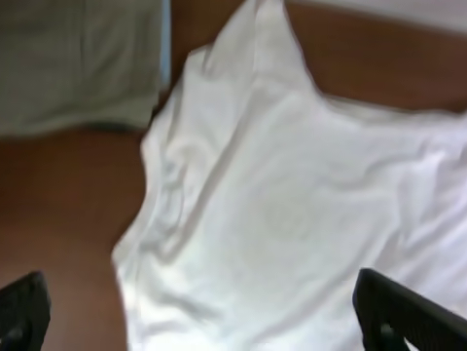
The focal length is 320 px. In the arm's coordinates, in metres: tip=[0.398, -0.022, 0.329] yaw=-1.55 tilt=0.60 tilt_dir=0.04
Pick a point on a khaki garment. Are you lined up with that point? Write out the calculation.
Khaki garment: pixel (53, 62)
Spot straight below the gripper: (205, 236)
Gap right in the image ≈ -0.202 m
Gap up in the image ≈ 0.221 m
Image right, in the arm's axes = (cos(yaw), sin(yaw)) = (cos(-1.55), sin(-1.55)) = (0.021, -1.000)
Image up, in the arm's axes = (-sin(yaw), cos(yaw)) = (1.000, 0.021)
Move = gap right × image right + gap up × image up = -0.202 × (0.021, -1.000) + 0.221 × (1.000, 0.021) = (0.217, 0.207) m
Target = tip + move = (0.398, -0.022) + (0.217, 0.207) = (0.615, 0.185) m
Distance to move = √(0.217² + 0.207²) = 0.300 m
Lined up (within 0.02 m)? 0.300 ≥ 0.02, so no
